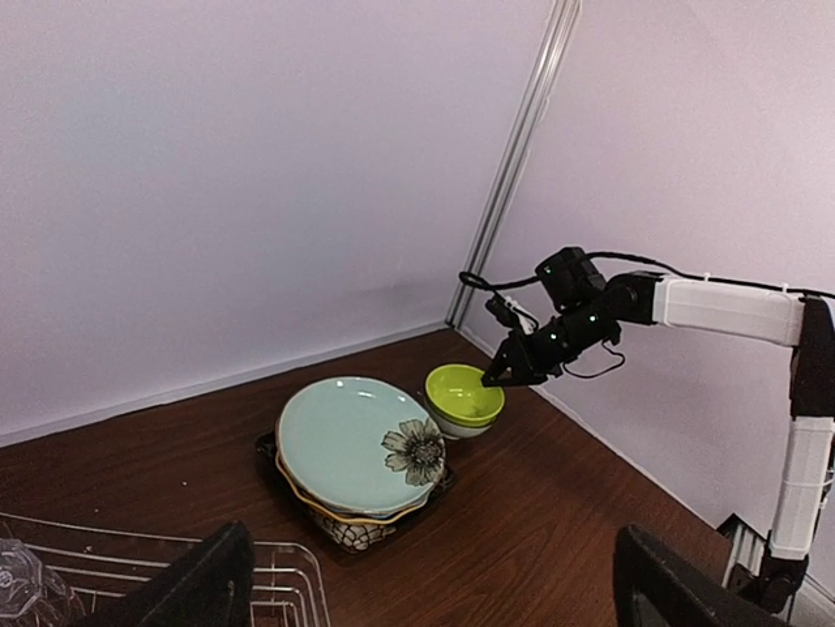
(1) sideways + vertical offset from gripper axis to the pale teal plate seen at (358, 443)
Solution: Left 8.8cm and down 24.3cm.
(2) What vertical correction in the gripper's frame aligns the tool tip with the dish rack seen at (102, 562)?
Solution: Down 25.0cm.
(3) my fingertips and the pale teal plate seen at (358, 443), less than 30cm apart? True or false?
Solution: False.
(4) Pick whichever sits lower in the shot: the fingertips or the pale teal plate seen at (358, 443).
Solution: The fingertips.
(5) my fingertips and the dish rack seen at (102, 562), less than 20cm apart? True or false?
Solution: False.
